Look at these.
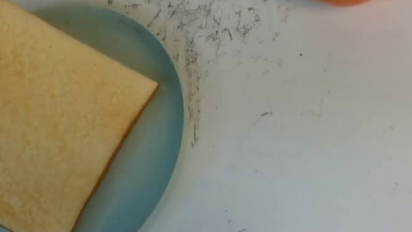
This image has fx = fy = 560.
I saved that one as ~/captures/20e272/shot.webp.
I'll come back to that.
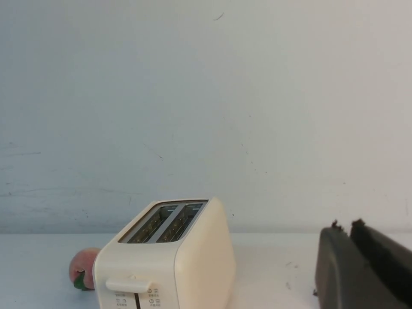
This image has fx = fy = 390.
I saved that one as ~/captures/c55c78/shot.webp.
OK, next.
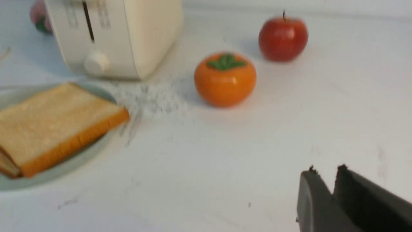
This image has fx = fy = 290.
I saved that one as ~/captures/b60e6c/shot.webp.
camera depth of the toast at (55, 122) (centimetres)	31.7
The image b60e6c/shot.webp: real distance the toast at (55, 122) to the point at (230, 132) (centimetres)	19.5
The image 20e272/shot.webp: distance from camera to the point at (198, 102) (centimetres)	36.5
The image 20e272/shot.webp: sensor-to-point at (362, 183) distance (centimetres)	30.9
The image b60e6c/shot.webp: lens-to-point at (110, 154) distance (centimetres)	32.5
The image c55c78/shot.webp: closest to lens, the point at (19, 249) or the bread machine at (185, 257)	bread machine at (185, 257)
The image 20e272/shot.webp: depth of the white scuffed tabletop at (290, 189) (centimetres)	32.2
